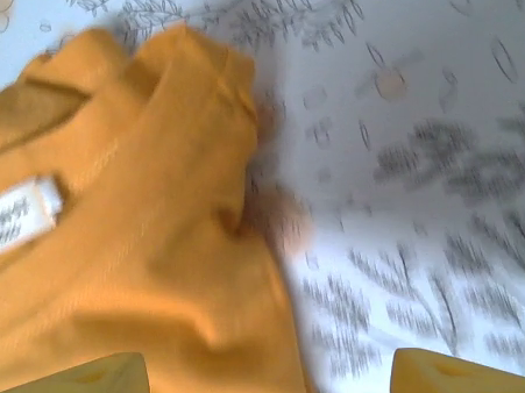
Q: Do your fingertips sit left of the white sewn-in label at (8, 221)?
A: No
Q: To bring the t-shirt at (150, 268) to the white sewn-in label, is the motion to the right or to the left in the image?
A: Left
